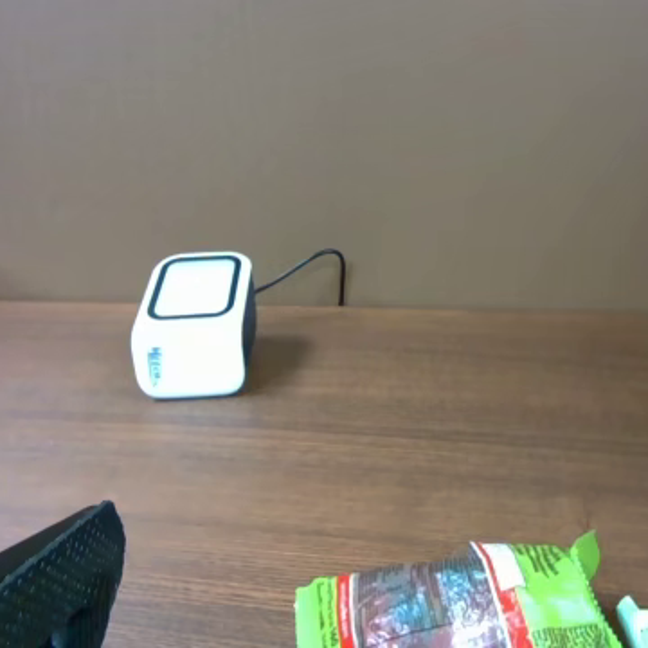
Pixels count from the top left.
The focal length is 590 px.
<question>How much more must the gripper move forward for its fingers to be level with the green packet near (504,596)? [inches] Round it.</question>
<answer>~4 in</answer>
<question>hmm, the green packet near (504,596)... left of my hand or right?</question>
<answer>right</answer>
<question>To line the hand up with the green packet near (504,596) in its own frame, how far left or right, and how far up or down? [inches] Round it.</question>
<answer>right: 2 in, then down: 5 in</answer>
